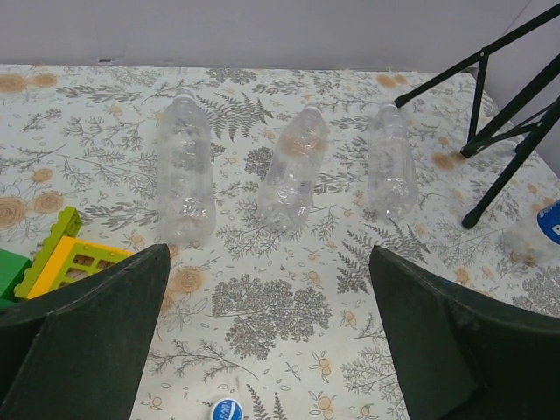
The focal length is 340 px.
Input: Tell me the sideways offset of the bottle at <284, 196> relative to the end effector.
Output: Right by 1.5 centimetres
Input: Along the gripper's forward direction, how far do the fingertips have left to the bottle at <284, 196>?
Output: 21.9 centimetres
